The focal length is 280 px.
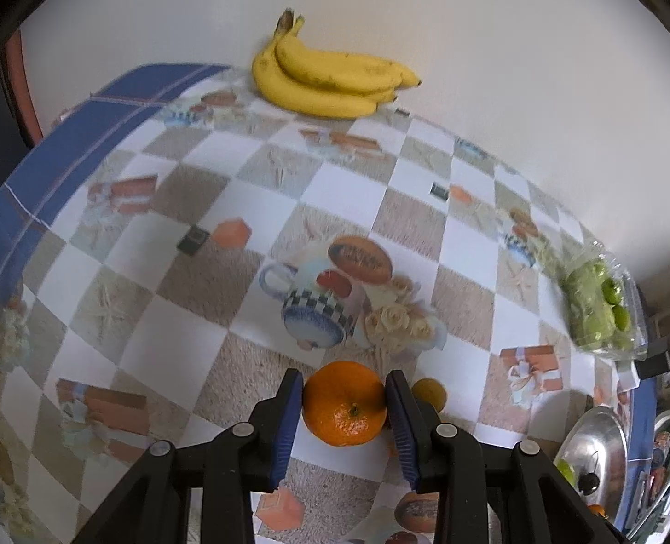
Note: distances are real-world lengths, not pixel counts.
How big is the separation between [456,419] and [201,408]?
0.589 feet

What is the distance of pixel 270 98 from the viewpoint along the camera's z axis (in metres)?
0.297

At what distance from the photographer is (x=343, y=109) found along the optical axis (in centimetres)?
29.9

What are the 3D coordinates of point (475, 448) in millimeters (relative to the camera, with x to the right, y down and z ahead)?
(39, 47, 59)

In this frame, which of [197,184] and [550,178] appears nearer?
[197,184]

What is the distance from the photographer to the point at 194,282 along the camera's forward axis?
18.7cm

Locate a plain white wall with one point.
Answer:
(520, 71)

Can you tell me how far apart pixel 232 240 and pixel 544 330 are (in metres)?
0.309

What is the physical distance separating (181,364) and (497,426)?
24.4 cm

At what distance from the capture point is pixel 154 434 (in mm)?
132

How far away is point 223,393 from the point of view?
0.516 ft

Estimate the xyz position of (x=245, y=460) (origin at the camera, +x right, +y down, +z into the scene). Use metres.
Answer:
(-0.025, 0.051, 0.063)

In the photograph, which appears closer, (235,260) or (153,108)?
(235,260)

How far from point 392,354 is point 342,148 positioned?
0.215 metres

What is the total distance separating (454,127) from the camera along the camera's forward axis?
0.358 meters

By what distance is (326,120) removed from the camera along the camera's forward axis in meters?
0.311

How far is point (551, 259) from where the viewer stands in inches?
11.21

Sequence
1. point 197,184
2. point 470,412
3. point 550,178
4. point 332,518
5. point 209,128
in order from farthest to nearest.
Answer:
point 550,178
point 209,128
point 197,184
point 470,412
point 332,518
